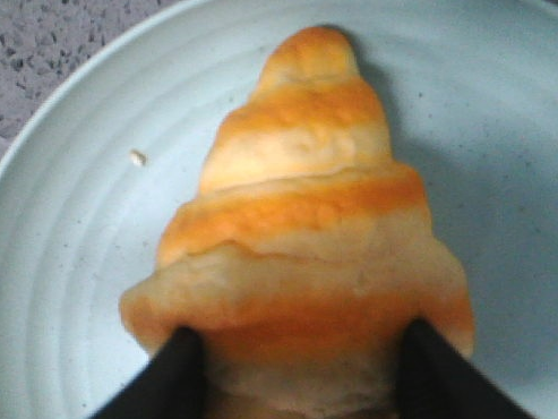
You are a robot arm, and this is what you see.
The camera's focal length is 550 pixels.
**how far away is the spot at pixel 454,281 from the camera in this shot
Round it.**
Somewhere near 5 inches.

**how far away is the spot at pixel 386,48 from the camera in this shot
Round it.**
Somewhere near 6 inches.

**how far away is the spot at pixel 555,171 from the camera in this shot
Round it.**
Somewhere near 6 inches.

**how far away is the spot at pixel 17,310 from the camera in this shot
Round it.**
Somewhere near 6 inches.

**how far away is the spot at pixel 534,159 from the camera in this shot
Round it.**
Somewhere near 6 inches.

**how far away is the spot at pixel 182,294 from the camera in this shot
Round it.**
Somewhere near 4 inches.

